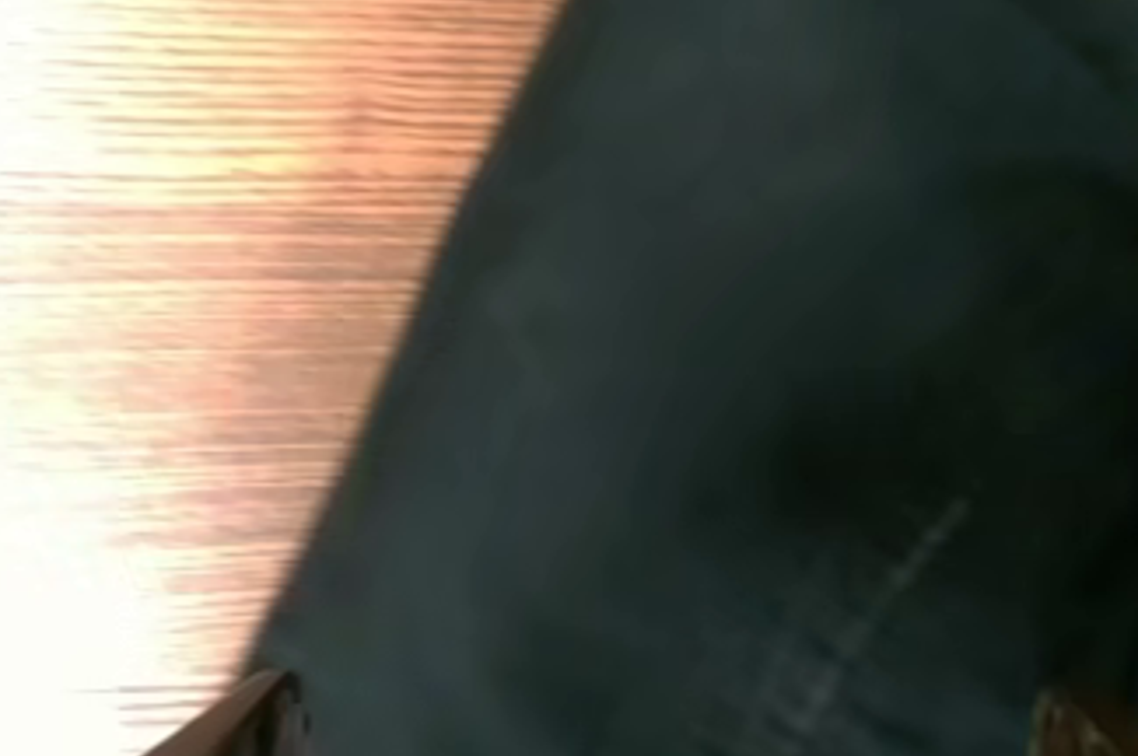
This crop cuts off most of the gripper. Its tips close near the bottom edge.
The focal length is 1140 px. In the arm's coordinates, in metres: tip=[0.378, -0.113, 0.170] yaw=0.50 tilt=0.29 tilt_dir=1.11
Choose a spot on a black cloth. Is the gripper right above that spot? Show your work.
Black cloth: pixel (933, 327)
Where the gripper would land: (498, 253)
Offset right in the image: about 0.110 m
Offset up in the image: about -0.024 m
Image right, in the arm's axes = (cos(yaw), sin(yaw)) = (cos(0.50), sin(0.50)) = (0.878, 0.479)
Image up, in the arm's axes = (-sin(yaw), cos(yaw)) = (-0.479, 0.878)
Move = offset right * image right + offset up * image up = 0.110 * (0.878, 0.479) + (-0.024) * (-0.479, 0.878) = (0.108, 0.032) m
Target = tip + move = (0.378, -0.113) + (0.108, 0.032) = (0.486, -0.081) m
Distance to move = sqrt(0.108^2 + 0.032^2) = 0.113 m
Lined up (within 0.02 m)? 0.113 >= 0.02, so no
